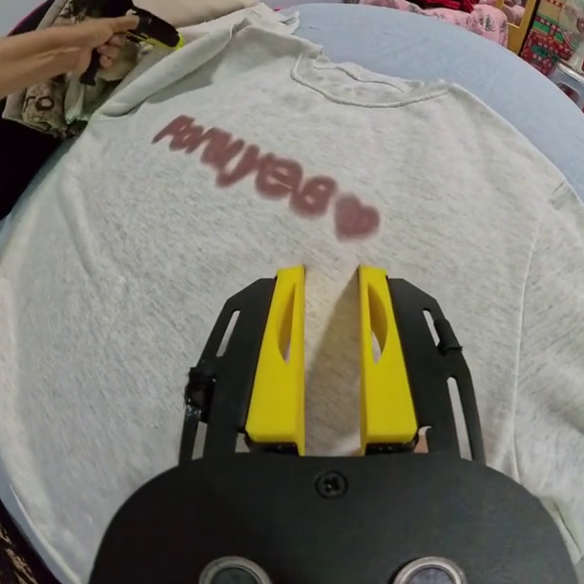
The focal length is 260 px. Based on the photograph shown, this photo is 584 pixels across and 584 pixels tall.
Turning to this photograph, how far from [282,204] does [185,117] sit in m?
0.304

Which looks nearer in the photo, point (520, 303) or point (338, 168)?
point (520, 303)

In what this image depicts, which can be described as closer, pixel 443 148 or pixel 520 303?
pixel 520 303

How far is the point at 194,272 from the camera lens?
0.894 ft

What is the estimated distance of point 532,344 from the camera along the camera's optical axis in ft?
0.537

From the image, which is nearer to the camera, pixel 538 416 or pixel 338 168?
pixel 538 416

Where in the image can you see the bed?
(450,52)

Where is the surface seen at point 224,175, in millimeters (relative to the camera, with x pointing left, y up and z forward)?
(89, 147, 317)

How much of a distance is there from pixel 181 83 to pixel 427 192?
1.796ft

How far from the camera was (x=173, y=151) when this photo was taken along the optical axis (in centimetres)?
36.3

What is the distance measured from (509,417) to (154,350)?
325 mm

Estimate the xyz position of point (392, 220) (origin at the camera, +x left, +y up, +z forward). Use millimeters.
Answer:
(-100, 72, 246)

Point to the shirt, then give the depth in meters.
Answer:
[450,247], 0.220 meters

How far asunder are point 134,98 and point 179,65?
12.3cm

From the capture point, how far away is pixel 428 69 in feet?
1.193

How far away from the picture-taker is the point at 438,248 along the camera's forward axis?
22.3 cm

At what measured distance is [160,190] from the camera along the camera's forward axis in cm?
33.4

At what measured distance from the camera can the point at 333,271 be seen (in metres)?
0.241

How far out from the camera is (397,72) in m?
0.367
